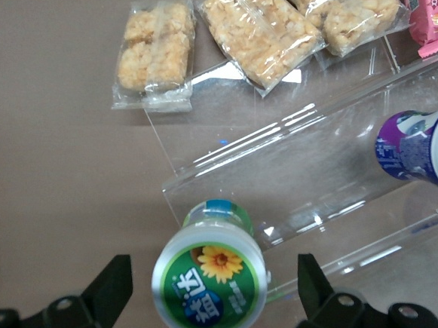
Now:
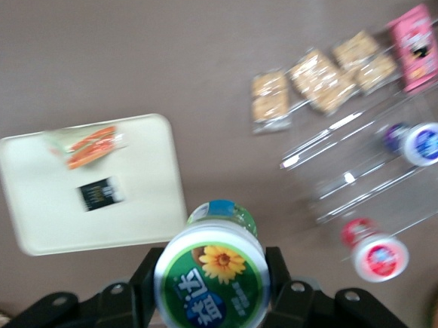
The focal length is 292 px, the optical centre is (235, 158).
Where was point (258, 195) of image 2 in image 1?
[127, 239]
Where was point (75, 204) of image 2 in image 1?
out of view
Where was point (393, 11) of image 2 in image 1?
out of view
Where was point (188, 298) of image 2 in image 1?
moved
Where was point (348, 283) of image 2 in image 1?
out of view
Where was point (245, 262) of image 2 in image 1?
moved
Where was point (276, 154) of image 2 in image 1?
[166, 164]
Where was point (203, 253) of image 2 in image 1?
moved
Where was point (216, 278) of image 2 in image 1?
moved
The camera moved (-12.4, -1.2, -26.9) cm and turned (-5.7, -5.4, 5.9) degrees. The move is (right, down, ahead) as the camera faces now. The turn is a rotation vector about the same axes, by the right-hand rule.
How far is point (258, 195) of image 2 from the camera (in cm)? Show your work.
Match in image 1: (127, 239)
Lens distortion: small
Corrected for the turn = (127, 239) rotated by (5.7, 5.4, -5.9) degrees = (166, 215)
Shift in x = 166 − 258 = -92 px
Pixels from centre = 166 − 235 = -69 px
Depth = (focal length × move right − pixels from centre × move ahead) ÷ shift = (292 × (-12.4) − (-69) × (-26.9)) ÷ (-92) = (-3620.8 − 1856.1) ÷ (-92) = -5476.9 ÷ (-92) = 59.5 cm
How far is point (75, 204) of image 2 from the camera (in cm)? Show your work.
Match in image 1: out of view, so can't triangulate
Estimated depth ≈ 62.3 cm
